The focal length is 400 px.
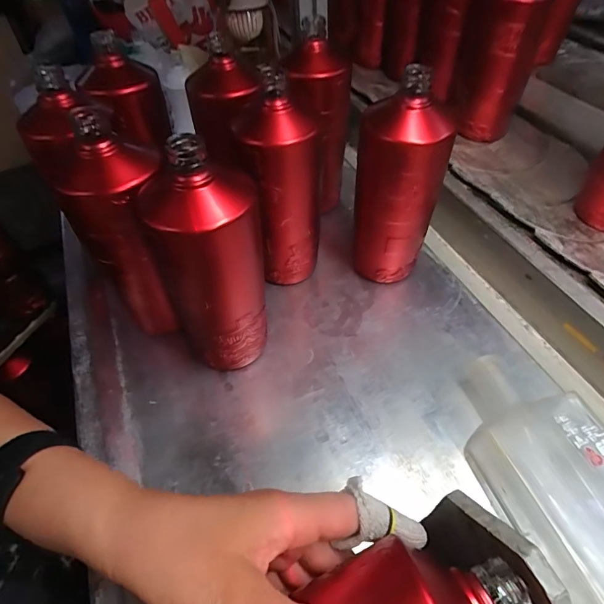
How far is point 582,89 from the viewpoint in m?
0.77

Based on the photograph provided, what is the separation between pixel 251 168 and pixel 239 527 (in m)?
0.26

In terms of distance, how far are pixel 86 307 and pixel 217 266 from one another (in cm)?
22.6

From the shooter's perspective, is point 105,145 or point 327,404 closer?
point 105,145

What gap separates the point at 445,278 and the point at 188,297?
0.30 m

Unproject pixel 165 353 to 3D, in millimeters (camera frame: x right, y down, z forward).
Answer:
(-139, 52, 412)

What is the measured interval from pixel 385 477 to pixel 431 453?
46mm

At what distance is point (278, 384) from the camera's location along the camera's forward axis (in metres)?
0.38

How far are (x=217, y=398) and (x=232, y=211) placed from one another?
0.622 feet

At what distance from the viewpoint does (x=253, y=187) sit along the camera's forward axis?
29.4 centimetres

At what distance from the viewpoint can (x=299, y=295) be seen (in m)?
0.46

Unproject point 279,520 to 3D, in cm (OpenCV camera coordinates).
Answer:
(-1.1, 10.6, 19.6)

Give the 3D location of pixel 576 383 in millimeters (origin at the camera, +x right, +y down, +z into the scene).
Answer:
(279, 83, 410)

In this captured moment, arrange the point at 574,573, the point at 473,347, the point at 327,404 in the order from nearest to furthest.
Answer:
the point at 574,573
the point at 327,404
the point at 473,347

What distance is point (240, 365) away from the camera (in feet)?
1.27

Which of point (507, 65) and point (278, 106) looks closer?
point (278, 106)

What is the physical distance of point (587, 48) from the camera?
825mm

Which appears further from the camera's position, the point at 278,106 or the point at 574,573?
the point at 278,106

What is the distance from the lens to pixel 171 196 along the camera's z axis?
267 mm

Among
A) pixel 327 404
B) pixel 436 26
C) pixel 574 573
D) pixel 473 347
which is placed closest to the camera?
pixel 574 573

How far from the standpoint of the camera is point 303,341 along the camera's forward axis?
1.366ft

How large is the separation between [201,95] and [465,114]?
1.314 ft

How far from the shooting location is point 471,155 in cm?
58.7
